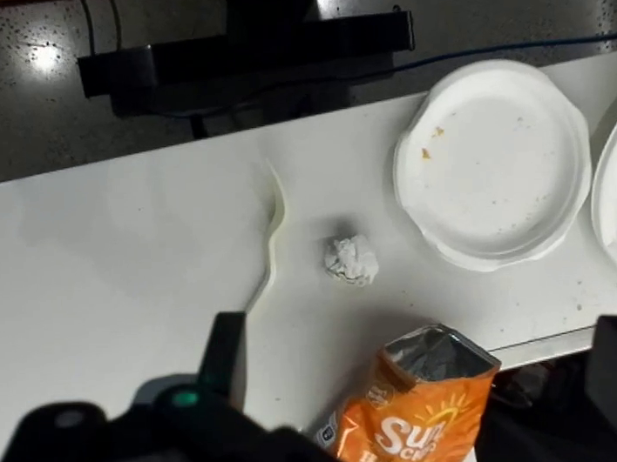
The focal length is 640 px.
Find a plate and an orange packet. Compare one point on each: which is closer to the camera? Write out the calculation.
Plate: pixel (490, 171), depth ≈ 47.5 cm
Orange packet: pixel (401, 428), depth ≈ 41.1 cm
Comparison: 41.1 < 47.5
Closer to the camera: orange packet
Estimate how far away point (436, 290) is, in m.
0.484
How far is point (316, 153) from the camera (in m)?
0.461
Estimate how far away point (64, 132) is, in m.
1.284
